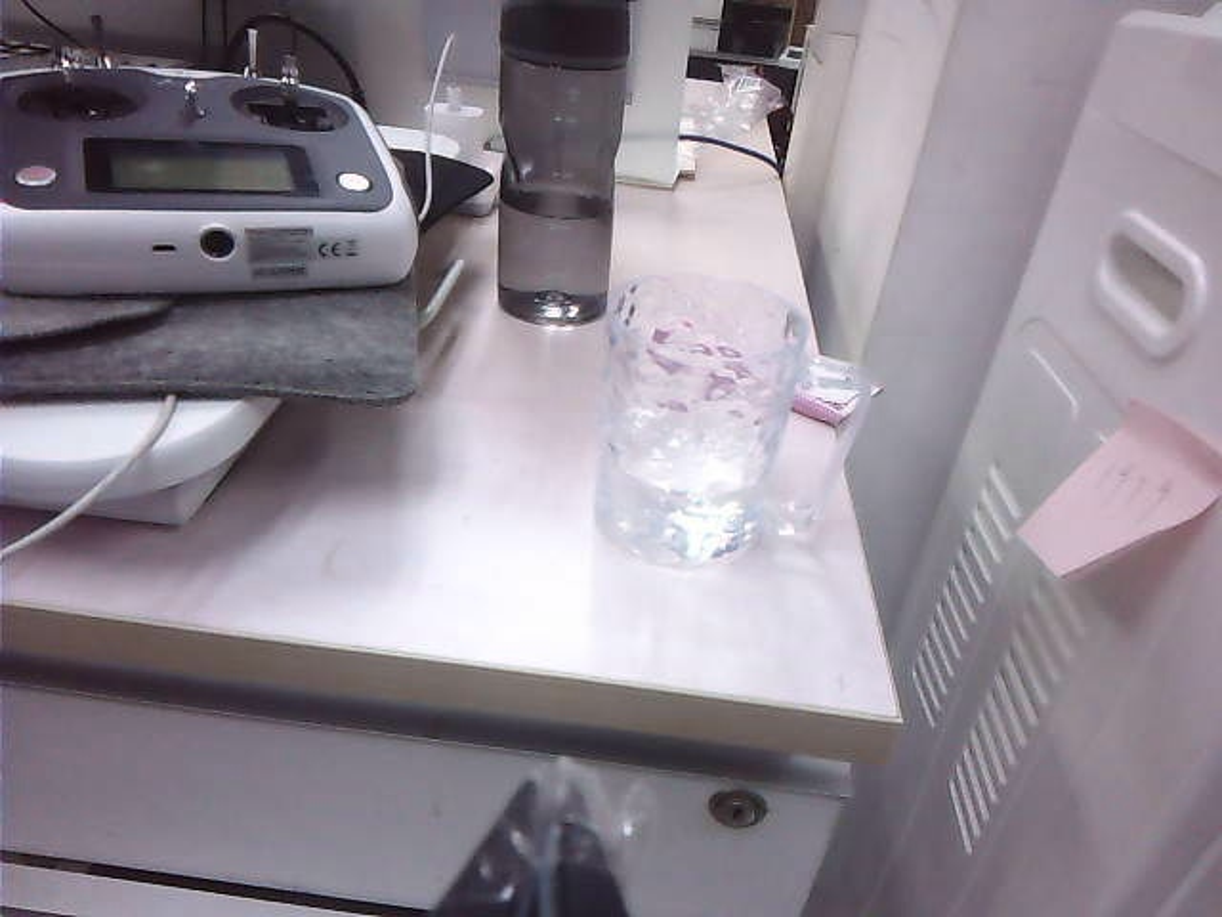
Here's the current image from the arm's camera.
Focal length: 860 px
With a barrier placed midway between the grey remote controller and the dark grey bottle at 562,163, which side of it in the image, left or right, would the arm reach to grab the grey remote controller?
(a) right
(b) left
(b) left
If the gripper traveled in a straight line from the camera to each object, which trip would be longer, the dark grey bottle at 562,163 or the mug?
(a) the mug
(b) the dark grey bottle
(b) the dark grey bottle
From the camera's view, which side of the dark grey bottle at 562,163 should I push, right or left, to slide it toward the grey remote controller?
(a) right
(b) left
(a) right
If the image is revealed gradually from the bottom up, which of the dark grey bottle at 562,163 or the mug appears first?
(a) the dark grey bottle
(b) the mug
(b) the mug
